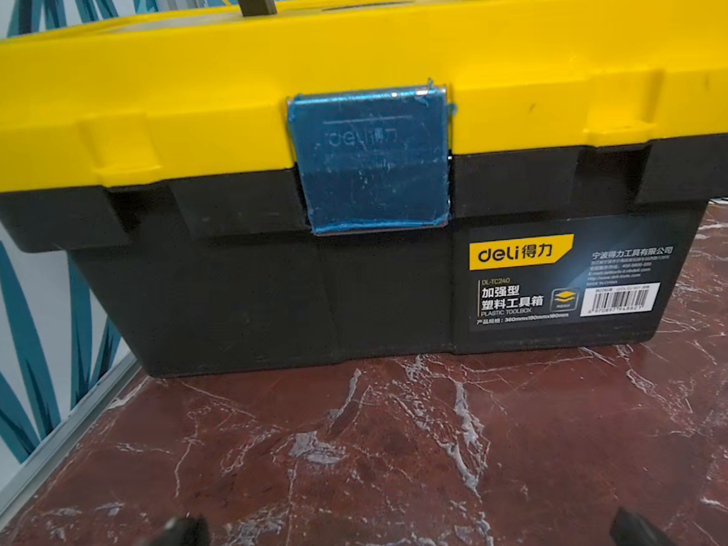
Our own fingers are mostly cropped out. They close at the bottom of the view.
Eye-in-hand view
### left or right for the blue latch at pixel 369,138
1. left 2. right
1

### Break down the path from the hand to the yellow-lidded black toolbox at pixel 411,170 into its three gripper-frame parts.
1. 0 centimetres right / 5 centimetres down / 12 centimetres forward 2. 0 centimetres right / 5 centimetres up / 12 centimetres forward
2

### How far forward of the tool tip is the blue latch at pixel 369,138, along the tool axis?
1. 12 centimetres 2. 6 centimetres
1

